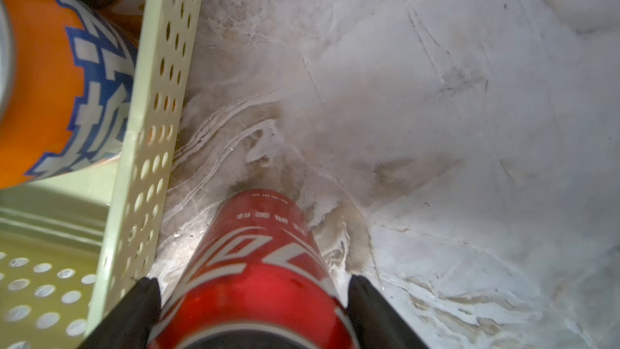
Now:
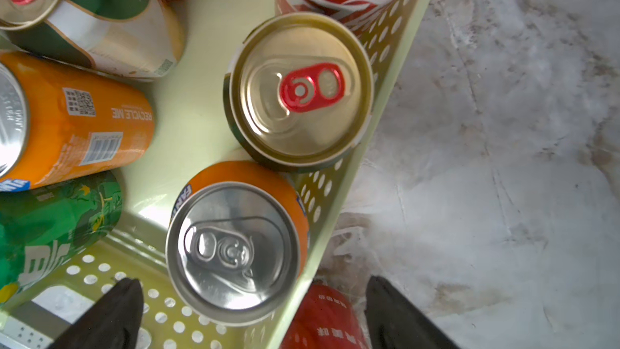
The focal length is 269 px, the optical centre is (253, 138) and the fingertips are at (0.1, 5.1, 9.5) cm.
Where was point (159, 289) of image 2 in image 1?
[30, 256]
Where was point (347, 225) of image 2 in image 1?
[256, 121]
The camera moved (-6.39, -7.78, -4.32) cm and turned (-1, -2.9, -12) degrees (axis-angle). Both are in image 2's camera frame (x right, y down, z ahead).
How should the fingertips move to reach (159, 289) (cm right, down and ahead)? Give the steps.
Same point in image 1: (30, 256)
Lens distortion: small
Without the rotation = (30, 256) rotated by (1, 2.9, 12) degrees = (35, 201)
Shift in x = 35 − 159 = -124 px
Pixels from centre = 35 − 253 = -218 px
Depth = (focal length × move right − pixels from centre × move ahead) / shift = (269 × (-6.39) − (-218) × (-4.32)) / (-124) = (-1718.91 − 941.76) / (-124) = -2660.67 / (-124) = 21.5 cm
Right of the camera ≈ -7.6 cm
Down from the camera ≈ 11.3 cm
From the fingertips = (right, down, depth) − fingertips = (-7.6, 11.3, 21.5) − (0.1, 5.1, 9.5) = (-7.7, 6.2, 12.0) cm
Between the fingers? no
